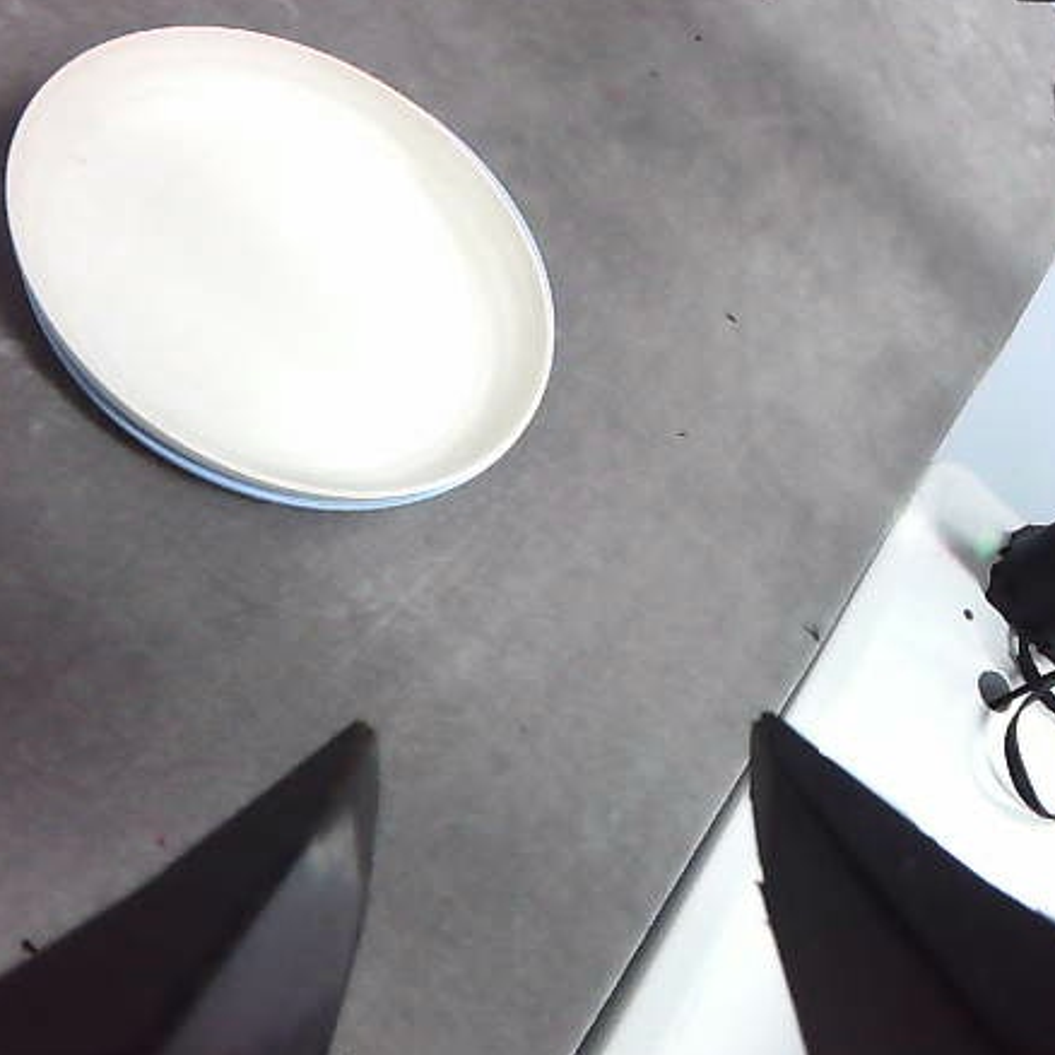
- the white plate near column 285, row 275 how wide
I need it in centimetres.
= 20.0
- Need depth of the white plate near column 285, row 275 from the camera. I need it in centimetres.
= 42.4
